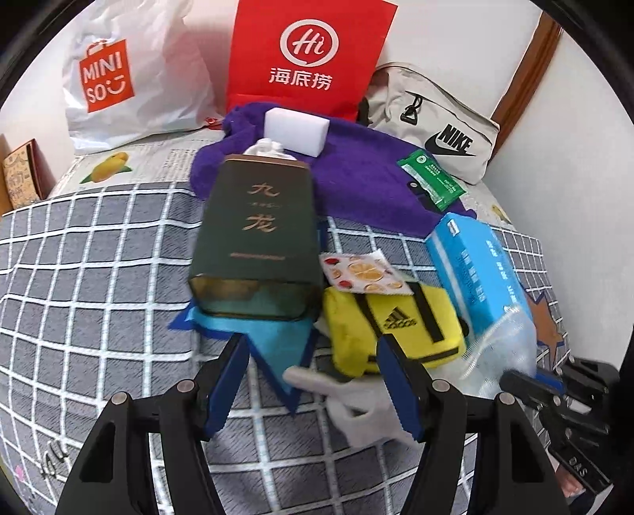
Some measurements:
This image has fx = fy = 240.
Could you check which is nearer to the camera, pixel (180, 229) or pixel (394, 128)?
Pixel (180, 229).
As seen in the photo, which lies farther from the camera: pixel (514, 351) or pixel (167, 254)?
Pixel (167, 254).
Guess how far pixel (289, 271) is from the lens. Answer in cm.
13.6 centimeters.
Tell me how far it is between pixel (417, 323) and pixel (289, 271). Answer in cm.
9.9 centimeters.
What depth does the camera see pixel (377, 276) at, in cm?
18.3 centimeters.
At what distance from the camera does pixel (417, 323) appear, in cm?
16.0 centimeters.
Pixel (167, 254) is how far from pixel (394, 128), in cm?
40.8 centimeters.
